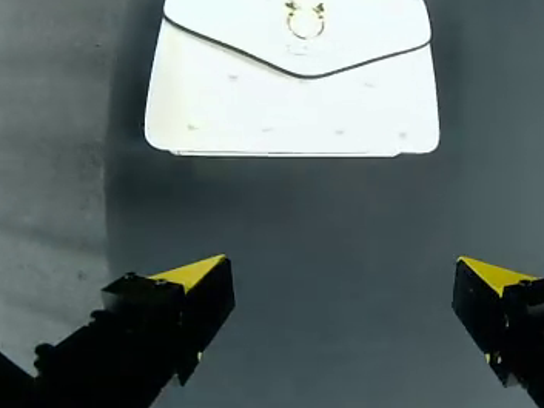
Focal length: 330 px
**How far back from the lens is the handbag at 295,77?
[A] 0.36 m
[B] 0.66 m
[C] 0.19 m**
C

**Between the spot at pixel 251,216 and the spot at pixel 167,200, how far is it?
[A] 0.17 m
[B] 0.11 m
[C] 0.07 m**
C

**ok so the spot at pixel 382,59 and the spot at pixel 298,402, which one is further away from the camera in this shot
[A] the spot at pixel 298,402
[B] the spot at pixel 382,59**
A

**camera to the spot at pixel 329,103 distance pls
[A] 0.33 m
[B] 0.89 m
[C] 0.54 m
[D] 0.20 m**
D

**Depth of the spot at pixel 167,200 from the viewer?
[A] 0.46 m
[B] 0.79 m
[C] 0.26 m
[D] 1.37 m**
C

